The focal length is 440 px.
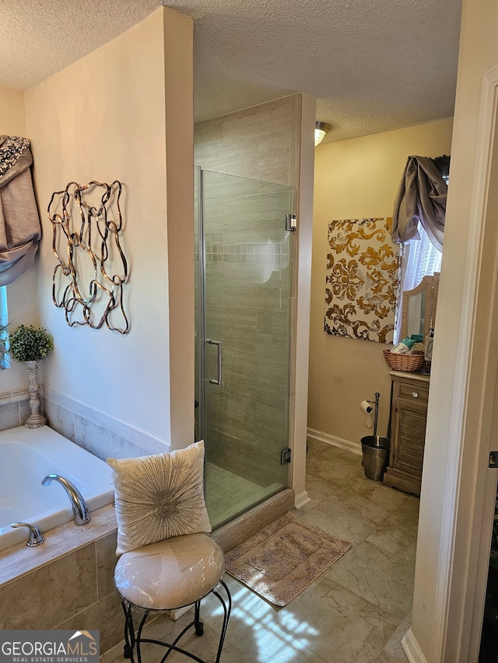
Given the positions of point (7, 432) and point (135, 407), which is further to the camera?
point (7, 432)

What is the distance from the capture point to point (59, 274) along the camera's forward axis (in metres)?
2.61

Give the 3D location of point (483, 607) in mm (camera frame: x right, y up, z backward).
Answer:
(874, -1029, -1630)

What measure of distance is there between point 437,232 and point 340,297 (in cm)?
94

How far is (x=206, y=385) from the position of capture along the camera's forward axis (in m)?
2.39

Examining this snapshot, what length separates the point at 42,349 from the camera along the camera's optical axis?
8.87 ft

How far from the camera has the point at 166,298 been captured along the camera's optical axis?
188cm

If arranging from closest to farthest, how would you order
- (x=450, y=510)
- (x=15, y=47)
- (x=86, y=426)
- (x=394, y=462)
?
(x=450, y=510) → (x=15, y=47) → (x=86, y=426) → (x=394, y=462)

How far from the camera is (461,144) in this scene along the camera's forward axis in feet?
4.96

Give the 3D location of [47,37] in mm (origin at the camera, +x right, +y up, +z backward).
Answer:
(-900, 1316, -1959)

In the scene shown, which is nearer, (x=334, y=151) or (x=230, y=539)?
(x=230, y=539)

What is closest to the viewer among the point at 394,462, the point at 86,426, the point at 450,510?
the point at 450,510

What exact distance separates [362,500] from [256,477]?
0.79m

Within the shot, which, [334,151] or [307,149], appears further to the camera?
[334,151]

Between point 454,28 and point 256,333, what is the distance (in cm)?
178

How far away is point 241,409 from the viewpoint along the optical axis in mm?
2791

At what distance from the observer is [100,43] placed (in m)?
2.02

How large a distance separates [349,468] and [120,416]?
6.50 feet

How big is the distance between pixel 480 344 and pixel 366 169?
7.71 ft

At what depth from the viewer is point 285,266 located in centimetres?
270

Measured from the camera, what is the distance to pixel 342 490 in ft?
10.2

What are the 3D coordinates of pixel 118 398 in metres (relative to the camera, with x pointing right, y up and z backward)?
(-0.67, -0.35, -2.26)

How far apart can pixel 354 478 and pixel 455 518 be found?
179cm
